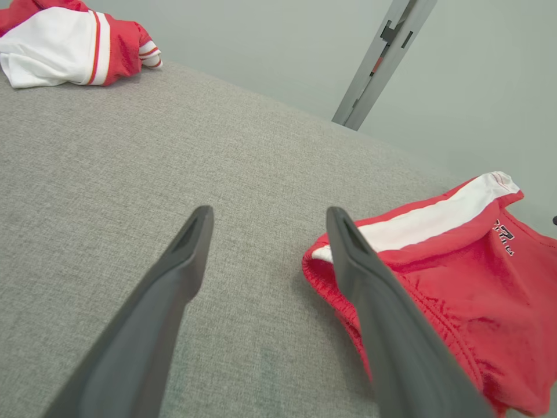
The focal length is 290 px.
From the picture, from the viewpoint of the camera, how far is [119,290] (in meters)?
0.154

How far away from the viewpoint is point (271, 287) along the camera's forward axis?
18.7 centimetres

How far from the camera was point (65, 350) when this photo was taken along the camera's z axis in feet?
0.426

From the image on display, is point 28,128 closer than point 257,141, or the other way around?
point 28,128

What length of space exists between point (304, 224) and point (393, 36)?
22.88 inches

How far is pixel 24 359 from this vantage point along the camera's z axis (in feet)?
0.401

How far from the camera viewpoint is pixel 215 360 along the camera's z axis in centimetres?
15.0

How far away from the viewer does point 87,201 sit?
18.1 cm

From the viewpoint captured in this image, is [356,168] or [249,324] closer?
[249,324]

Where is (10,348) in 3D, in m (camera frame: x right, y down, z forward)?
(-0.126, 0.066, 0.122)

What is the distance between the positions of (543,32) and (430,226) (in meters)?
0.658

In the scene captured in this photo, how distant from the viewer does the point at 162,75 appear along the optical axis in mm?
345

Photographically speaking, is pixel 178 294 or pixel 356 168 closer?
pixel 178 294

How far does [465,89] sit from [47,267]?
0.827m

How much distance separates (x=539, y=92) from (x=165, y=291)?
2.998ft

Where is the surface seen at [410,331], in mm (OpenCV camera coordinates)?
(29, 27, 64)

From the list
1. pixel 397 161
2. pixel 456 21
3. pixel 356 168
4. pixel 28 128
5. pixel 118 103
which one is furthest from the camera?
pixel 456 21

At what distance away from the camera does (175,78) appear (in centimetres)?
35.3

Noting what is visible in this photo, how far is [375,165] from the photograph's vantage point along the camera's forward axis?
0.354m

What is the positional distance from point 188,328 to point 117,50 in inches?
11.15

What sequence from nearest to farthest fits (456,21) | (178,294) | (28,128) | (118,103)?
1. (178,294)
2. (28,128)
3. (118,103)
4. (456,21)

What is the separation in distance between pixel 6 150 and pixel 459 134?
2.860 feet

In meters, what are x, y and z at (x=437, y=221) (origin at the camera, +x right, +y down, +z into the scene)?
(0.144, 0.011, 0.261)
